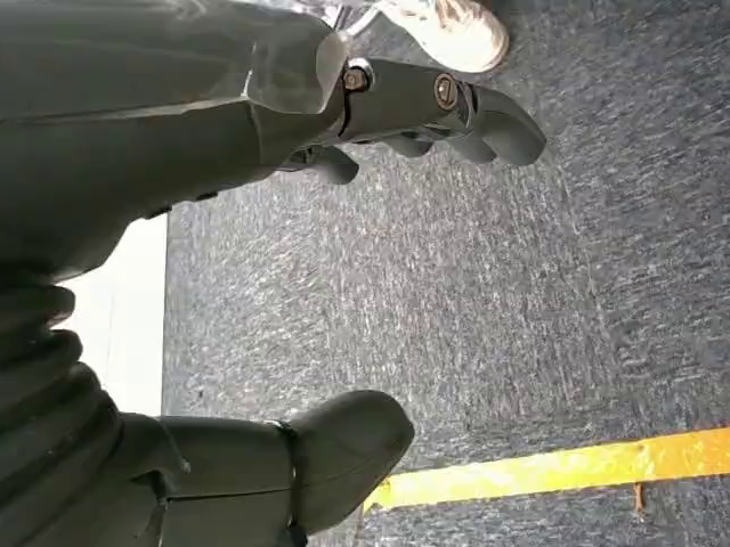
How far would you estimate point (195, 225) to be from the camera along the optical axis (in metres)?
1.25

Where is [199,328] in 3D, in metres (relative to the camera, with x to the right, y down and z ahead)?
(-0.373, 0.126, 1.157)

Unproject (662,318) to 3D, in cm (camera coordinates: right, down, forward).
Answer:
(33.5, 5.1, 51.6)

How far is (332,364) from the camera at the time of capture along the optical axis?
859 millimetres

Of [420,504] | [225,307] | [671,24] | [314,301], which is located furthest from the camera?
[225,307]

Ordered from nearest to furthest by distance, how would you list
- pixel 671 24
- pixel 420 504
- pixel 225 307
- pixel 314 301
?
pixel 671 24 < pixel 420 504 < pixel 314 301 < pixel 225 307

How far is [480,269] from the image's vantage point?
69.0cm

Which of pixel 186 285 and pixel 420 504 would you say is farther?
pixel 186 285

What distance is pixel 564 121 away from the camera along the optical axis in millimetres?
640

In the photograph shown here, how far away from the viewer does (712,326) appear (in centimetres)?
48.0

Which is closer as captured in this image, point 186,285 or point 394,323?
point 394,323

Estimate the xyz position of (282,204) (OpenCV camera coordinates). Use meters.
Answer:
(-0.167, -0.142, 1.032)

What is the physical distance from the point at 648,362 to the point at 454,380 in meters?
0.26

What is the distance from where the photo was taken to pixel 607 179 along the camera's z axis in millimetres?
585

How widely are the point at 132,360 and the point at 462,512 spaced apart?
33.76 inches

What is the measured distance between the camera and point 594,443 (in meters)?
0.54

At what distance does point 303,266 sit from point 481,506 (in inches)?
20.85

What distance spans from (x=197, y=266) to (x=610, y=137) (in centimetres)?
95.1

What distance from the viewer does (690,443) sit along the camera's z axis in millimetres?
476

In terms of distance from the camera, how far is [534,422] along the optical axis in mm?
600

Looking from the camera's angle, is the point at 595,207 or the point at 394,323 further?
the point at 394,323

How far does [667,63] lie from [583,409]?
1.432 feet

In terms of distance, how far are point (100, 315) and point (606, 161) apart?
3.561ft
